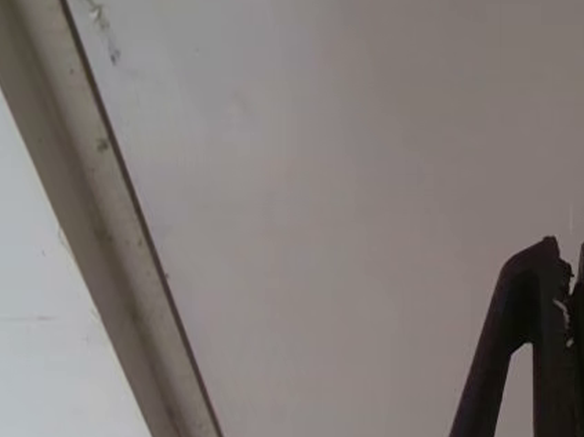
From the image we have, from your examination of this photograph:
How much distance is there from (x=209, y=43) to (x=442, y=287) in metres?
0.204

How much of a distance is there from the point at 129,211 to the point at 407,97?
0.628 ft

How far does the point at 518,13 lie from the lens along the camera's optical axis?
1.524 ft

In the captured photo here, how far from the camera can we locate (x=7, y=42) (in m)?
0.518

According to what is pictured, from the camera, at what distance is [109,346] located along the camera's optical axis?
611mm

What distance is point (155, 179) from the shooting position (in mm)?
565

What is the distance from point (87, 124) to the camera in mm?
556

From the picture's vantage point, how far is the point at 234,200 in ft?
1.850

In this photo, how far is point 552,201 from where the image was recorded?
20.54 inches

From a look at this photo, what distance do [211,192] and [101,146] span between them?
0.219 ft

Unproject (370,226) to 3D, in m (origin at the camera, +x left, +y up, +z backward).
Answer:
(-0.050, -0.005, -0.556)

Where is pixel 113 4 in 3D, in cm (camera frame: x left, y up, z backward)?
(8.7, 10.9, -50.8)

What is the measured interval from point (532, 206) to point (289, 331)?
0.624 feet

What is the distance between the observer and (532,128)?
0.498m

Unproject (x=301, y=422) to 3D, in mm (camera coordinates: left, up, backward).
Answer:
(-8, -152, -667)

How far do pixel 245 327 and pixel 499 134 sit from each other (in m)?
0.225

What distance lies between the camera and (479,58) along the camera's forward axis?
482 millimetres

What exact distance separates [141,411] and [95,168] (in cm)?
17.7
